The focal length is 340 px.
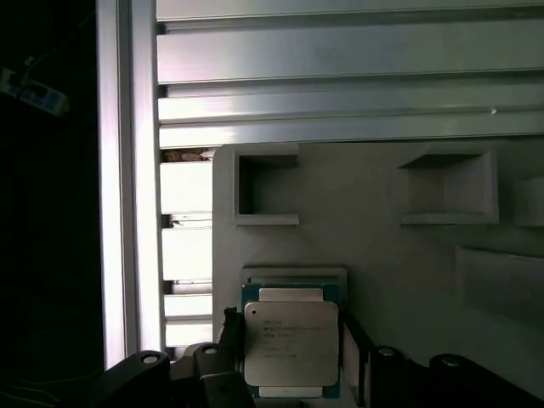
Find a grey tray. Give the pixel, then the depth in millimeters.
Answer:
(374, 246), 194 millimeters

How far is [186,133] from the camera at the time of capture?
20.5 cm

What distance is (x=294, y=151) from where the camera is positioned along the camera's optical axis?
0.160 meters

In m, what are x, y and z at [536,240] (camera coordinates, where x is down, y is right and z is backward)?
(0.018, 0.155, -0.194)

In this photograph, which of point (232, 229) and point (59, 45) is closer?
point (232, 229)

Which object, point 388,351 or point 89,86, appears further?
point 89,86

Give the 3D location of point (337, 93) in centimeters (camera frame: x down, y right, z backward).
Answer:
(-7.1, 4.1, -20.4)

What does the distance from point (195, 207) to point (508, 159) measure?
18.8cm

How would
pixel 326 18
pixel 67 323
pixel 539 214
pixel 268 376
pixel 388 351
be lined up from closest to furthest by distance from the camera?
pixel 388 351, pixel 268 376, pixel 539 214, pixel 326 18, pixel 67 323

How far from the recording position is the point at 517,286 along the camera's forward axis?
5.71 inches

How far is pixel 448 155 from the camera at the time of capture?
163 millimetres

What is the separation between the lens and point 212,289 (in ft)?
0.645

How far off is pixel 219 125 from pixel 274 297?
110mm

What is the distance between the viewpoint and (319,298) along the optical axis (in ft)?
0.512

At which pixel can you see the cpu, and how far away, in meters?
(291, 344), 0.149 meters

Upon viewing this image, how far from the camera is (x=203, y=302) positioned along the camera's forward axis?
0.661 ft

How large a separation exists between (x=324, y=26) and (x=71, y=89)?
3.548ft

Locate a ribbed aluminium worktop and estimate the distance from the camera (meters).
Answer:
[340,94], 0.204 meters

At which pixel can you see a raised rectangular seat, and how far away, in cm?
(293,275), 18.4 cm

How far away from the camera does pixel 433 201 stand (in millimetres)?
194

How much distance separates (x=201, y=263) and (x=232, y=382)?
0.120 metres
